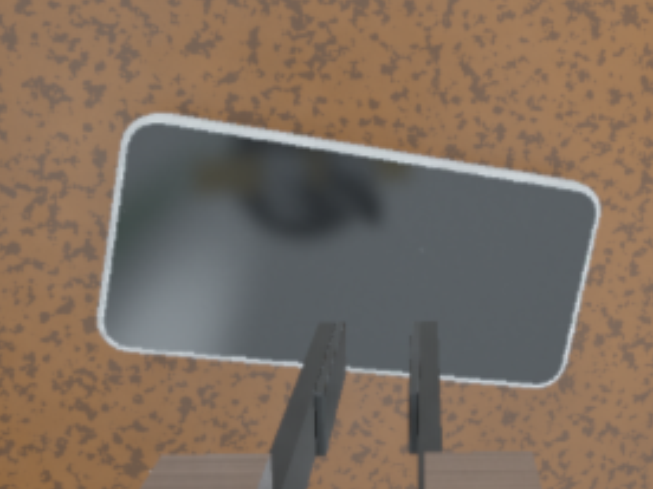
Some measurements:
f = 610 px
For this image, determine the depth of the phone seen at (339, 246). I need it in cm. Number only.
18
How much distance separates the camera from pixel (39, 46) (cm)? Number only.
17
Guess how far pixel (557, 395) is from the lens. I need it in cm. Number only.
21
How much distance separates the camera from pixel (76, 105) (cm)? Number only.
18
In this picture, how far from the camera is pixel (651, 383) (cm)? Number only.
21
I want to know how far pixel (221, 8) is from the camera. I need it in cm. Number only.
17
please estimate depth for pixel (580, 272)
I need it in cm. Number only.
18
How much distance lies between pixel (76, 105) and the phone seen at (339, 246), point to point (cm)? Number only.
8
